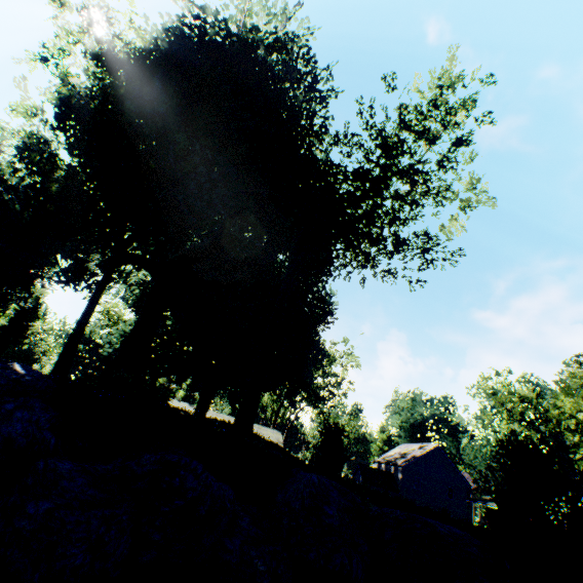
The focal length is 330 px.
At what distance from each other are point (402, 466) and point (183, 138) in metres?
50.1

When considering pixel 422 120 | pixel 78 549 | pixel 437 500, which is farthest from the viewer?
pixel 437 500

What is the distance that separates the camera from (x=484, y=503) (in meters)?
24.3

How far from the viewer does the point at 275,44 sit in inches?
767

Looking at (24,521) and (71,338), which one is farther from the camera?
(71,338)

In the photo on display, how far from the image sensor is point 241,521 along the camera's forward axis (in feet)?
27.4

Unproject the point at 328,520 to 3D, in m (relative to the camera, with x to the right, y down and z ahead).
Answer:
(1.01, 6.25, 8.93)

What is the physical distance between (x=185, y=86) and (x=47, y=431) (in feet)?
60.5

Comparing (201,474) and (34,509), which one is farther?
(201,474)

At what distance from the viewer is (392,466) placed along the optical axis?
51264mm

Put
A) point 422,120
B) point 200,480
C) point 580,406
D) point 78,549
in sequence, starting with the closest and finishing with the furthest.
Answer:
point 78,549 → point 200,480 → point 422,120 → point 580,406

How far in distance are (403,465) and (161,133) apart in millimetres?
51183

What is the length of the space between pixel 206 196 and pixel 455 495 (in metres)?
53.5

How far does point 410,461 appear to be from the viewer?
1911 inches

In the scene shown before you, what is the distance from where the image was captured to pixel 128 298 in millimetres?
33455

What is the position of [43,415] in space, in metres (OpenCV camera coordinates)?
(-6.03, 3.01, 7.79)

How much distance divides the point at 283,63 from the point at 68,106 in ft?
46.9

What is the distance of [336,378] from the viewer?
6059 centimetres

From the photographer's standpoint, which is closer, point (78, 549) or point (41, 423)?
point (78, 549)

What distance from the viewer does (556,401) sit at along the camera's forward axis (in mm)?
37199

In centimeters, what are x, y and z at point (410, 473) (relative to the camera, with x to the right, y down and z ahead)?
(1730, 2670, 4844)

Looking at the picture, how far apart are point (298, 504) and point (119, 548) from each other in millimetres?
5005

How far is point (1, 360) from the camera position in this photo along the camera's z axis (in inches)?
380
